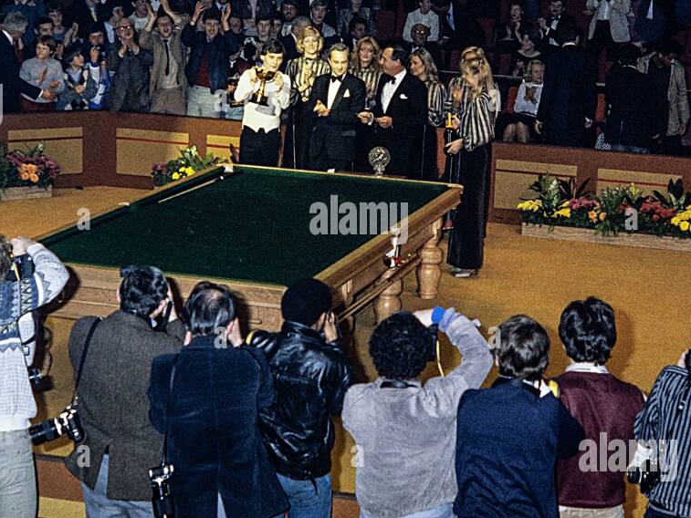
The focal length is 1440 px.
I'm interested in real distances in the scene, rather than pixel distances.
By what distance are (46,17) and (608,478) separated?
13.3 m

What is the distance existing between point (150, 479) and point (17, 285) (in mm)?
1075

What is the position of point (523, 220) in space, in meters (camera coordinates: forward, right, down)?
(15.51, 1.91, -0.42)

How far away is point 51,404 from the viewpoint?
378 inches

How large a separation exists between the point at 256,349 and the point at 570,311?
4.14 feet

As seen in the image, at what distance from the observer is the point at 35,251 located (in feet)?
22.1

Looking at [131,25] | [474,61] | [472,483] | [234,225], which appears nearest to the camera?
[472,483]

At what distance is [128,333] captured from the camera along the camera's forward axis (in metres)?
5.98

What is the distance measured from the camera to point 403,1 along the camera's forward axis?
19.5 meters

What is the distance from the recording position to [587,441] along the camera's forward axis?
220 inches

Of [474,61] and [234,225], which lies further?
[474,61]

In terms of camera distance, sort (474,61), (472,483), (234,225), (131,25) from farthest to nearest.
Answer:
(131,25) → (474,61) → (234,225) → (472,483)

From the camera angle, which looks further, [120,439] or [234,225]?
[234,225]

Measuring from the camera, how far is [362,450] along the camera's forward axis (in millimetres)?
5666

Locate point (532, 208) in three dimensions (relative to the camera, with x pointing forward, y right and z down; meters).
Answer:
(15.49, 2.01, -0.54)

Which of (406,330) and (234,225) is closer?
(406,330)

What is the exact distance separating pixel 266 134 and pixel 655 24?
659cm

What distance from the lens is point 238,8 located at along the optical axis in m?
18.7

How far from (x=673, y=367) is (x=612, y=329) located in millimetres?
305

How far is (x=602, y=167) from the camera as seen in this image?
15.7 metres

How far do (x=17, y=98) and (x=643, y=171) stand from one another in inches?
287

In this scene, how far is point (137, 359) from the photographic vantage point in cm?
594

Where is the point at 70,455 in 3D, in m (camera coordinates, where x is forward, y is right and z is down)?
(6.36, -1.21, 0.87)
